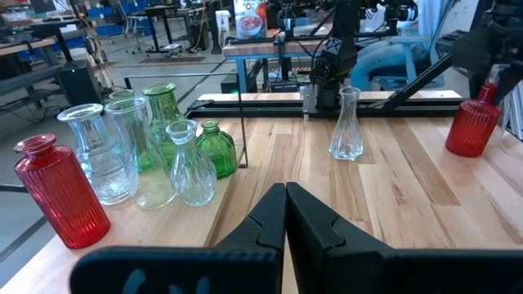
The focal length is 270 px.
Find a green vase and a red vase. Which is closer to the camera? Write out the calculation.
Green vase: pixel (215, 142), depth ≈ 40.4 cm
Red vase: pixel (47, 170), depth ≈ 26.5 cm
Depths: 26.5 < 40.4
Closer: red vase
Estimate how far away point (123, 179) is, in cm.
36.8
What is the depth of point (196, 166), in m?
0.34
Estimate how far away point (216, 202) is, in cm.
36.6
